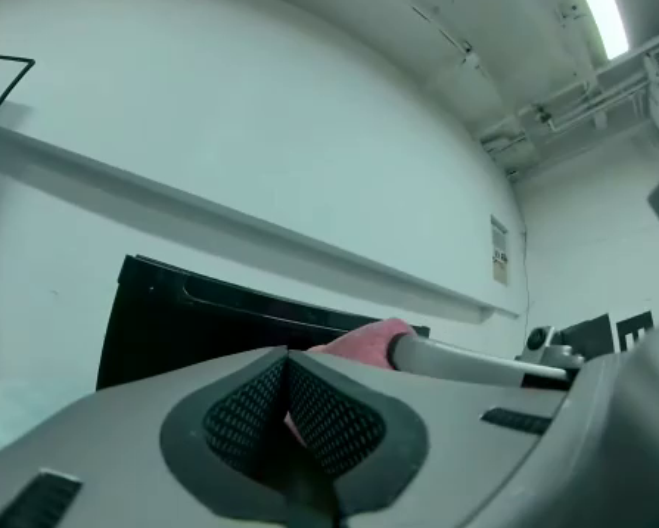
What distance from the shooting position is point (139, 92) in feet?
1.552

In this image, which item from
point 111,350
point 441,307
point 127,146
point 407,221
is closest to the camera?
point 111,350

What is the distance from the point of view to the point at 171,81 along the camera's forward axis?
0.537m

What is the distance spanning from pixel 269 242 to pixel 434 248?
2.868ft

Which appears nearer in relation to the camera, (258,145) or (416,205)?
(258,145)

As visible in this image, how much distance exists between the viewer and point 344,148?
3.022ft

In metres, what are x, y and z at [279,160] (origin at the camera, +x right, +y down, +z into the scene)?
(-0.178, -0.386, 0.751)

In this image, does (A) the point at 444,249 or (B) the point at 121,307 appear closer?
(B) the point at 121,307

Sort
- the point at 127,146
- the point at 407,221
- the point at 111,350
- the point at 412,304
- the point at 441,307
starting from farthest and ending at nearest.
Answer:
the point at 441,307 > the point at 412,304 > the point at 407,221 > the point at 127,146 > the point at 111,350

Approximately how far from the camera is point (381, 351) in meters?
0.133

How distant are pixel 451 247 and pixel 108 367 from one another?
4.894 ft

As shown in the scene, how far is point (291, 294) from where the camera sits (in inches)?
34.42

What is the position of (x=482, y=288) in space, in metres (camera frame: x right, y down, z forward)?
(1.086, 0.190, 1.484)

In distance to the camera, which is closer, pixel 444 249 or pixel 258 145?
pixel 258 145

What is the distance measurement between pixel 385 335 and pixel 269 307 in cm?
11.1

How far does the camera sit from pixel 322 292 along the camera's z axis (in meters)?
0.946

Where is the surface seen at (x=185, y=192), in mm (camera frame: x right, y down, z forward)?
(-452, -222, 582)

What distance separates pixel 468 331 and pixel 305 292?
4.446 feet

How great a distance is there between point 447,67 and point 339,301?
1849mm

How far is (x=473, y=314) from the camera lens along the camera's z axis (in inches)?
63.67

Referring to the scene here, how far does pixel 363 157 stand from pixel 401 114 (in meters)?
0.573

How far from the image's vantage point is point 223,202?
63.7 cm

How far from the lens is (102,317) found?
1.685ft
